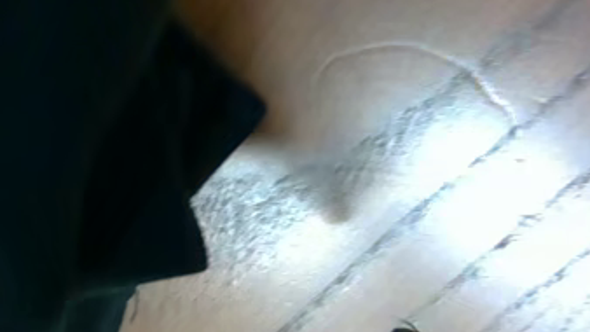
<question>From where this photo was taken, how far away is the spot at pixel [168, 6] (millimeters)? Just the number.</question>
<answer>96</answer>
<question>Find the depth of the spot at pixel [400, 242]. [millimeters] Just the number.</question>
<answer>125</answer>
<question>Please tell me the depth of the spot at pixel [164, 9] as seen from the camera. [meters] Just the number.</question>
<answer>0.10</answer>
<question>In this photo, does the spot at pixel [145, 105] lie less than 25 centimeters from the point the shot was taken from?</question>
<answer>yes</answer>
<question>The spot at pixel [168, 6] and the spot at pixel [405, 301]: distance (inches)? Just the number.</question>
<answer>3</answer>
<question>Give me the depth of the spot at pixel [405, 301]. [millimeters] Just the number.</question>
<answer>132</answer>
